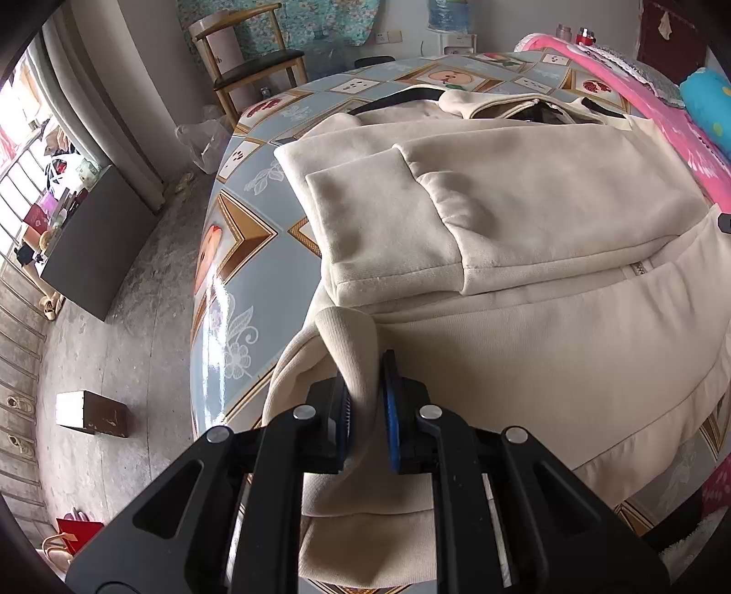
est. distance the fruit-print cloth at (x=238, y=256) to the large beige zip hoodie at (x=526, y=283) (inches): 7.4
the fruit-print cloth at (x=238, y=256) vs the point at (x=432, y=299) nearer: point at (x=432, y=299)
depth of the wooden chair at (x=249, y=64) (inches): 35.5
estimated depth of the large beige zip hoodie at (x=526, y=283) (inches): 4.9
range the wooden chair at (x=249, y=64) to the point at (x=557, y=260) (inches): 57.1
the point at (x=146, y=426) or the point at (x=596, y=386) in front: point at (x=596, y=386)
